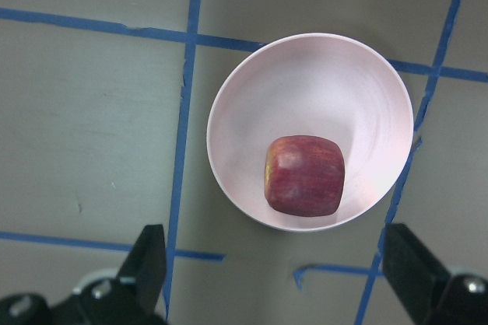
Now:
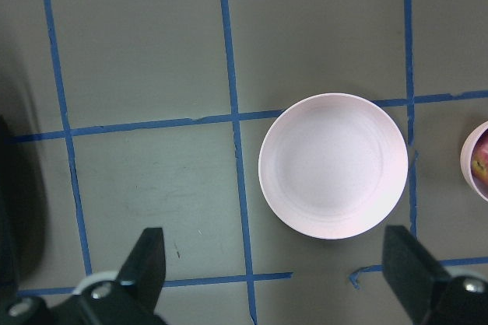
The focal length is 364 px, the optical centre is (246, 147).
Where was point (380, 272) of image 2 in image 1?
[332, 273]
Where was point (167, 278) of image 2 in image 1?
[59, 234]
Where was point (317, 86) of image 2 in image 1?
[317, 20]
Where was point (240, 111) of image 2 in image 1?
[200, 31]
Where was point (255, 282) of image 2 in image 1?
[176, 258]
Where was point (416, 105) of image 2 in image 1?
[440, 78]
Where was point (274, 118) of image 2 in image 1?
[247, 53]
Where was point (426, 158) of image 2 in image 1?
[429, 151]
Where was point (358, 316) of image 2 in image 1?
[293, 315]
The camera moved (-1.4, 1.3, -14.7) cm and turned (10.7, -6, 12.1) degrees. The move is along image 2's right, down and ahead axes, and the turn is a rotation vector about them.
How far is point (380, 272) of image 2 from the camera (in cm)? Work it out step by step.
Same point in image 1: (332, 273)
Lens distortion: small
Without the rotation = (332, 273) rotated by (-10.7, 6, -12.1) degrees = (418, 333)
Disparity in y = 333 - 272 = 61 px
Pixels from centre = 333 - 147 = 186 px
Depth = (focal length × move down - pixels from centre × move ahead) / disparity = (364 × 1.3 - 186 × (-14.7)) / 61 = (473.2 - (-2734.2)) / 61 = 3207.4 / 61 = 52.6 cm
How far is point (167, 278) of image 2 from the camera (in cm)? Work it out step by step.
Same point in image 1: (59, 234)
Lens distortion: small
Without the rotation = (59, 234) rotated by (-10.7, 6, -12.1) degrees = (123, 339)
Disparity in y = 339 - 278 = 61 px
Pixels from centre = 339 - 147 = 192 px
Depth = (focal length × move down - pixels from centre × move ahead) / disparity = (364 × 1.3 - 192 × (-14.7)) / 61 = (473.2 - (-2822.4)) / 61 = 3295.6 / 61 = 54.0 cm
